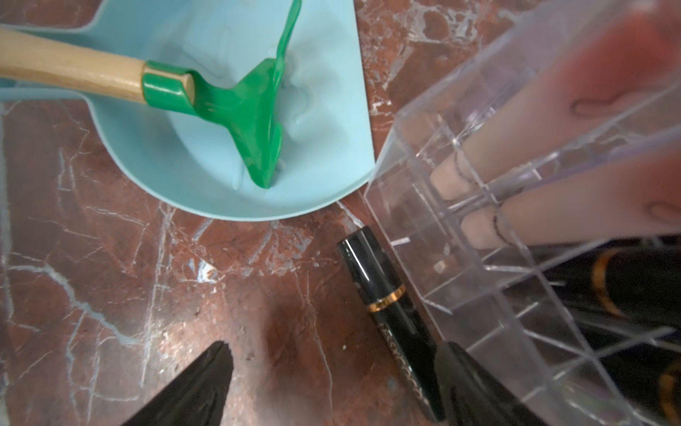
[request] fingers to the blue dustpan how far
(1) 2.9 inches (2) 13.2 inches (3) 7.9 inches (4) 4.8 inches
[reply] (4)
